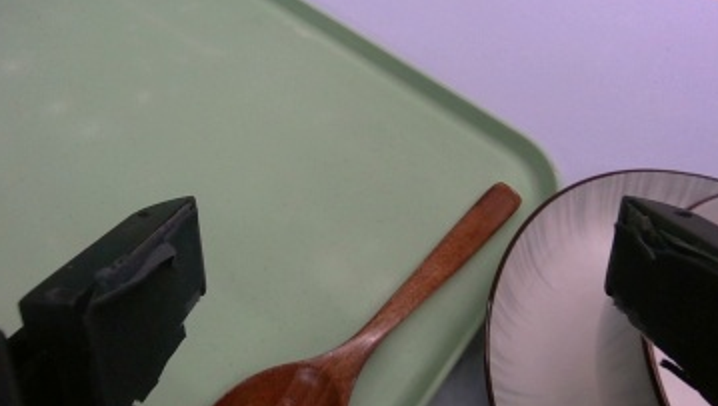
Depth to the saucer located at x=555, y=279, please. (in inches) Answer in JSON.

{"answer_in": 7.0}

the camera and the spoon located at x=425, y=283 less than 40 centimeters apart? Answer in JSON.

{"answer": true}

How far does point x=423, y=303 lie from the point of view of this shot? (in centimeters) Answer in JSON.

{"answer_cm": 17.7}

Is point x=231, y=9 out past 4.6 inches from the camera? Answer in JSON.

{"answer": true}

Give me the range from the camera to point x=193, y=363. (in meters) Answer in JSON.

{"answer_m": 0.165}

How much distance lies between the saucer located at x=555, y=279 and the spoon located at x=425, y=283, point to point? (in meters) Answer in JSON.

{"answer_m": 0.054}

